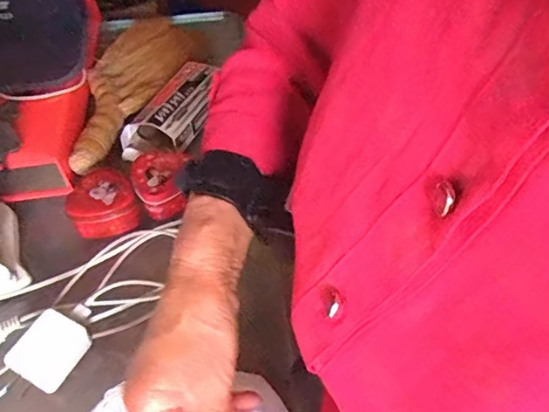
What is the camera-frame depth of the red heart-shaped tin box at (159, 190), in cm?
54.6
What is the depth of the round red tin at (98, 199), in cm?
53.1
